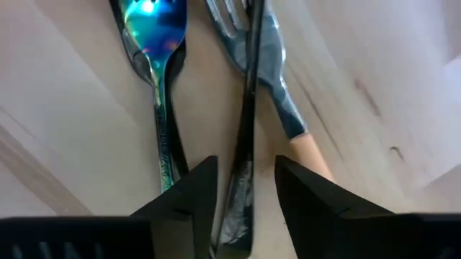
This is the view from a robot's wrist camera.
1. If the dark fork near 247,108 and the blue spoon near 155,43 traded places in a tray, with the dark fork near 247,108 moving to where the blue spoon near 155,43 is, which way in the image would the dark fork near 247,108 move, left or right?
left
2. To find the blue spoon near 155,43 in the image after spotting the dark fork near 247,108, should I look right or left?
left
